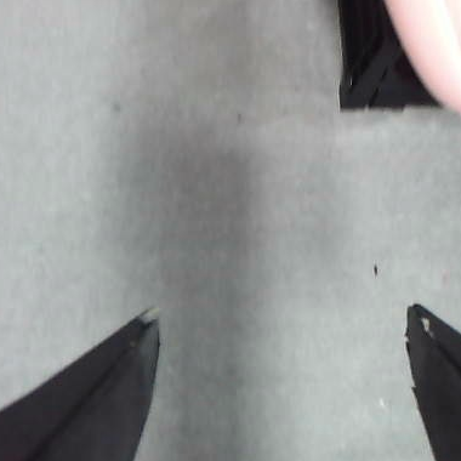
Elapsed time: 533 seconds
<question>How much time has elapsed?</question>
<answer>The elapsed time is 533 seconds.</answer>
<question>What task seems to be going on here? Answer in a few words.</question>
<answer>Possibly reaching for tabletop items</answer>
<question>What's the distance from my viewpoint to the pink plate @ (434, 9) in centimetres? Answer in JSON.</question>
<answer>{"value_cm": 23.4}</answer>
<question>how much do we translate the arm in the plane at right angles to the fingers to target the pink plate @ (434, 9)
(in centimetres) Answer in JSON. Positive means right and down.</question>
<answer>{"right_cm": 6.3, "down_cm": -6.2}</answer>
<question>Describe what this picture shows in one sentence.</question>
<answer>Two dark gripper fingers are open above a mostly bare grey surface, with a glossy black object and a curved pink item partly in view at the top right.</answer>
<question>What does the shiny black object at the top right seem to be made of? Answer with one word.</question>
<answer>Plastic</answer>
